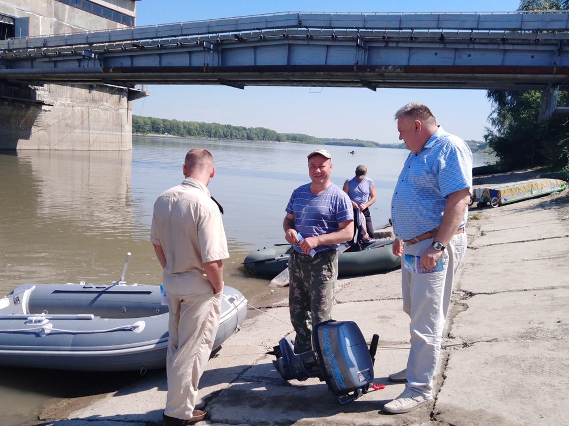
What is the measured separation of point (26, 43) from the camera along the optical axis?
30.0 m

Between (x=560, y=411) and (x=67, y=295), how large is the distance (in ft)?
16.5

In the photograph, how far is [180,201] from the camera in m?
3.20

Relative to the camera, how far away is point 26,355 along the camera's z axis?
476 centimetres

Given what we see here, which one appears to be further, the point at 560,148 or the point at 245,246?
the point at 560,148

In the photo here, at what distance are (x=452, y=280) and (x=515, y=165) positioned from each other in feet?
95.7

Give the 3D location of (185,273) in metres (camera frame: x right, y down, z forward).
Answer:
(-0.65, 0.39, 3.29)

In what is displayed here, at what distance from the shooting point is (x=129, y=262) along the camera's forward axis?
963cm

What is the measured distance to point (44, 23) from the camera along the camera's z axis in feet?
128

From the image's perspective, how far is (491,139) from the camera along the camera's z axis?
3262 centimetres

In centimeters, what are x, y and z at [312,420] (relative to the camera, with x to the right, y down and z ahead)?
(18, 130, 318)

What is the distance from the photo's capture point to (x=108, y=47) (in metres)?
26.2

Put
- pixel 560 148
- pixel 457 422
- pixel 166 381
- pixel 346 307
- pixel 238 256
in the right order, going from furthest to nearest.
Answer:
pixel 560 148 > pixel 238 256 > pixel 346 307 > pixel 166 381 > pixel 457 422

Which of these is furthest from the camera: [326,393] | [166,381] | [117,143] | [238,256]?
[117,143]

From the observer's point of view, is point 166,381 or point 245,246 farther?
point 245,246

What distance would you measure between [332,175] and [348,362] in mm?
32647

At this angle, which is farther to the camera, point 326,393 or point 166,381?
point 166,381

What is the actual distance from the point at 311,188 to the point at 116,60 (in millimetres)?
25270

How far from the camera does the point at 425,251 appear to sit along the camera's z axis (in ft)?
9.85

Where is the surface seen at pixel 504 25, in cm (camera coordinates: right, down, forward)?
(804, -686, 1859)

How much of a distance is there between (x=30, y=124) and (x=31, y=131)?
80cm

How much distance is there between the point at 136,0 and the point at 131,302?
51.2 m

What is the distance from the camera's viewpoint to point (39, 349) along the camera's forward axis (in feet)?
15.5
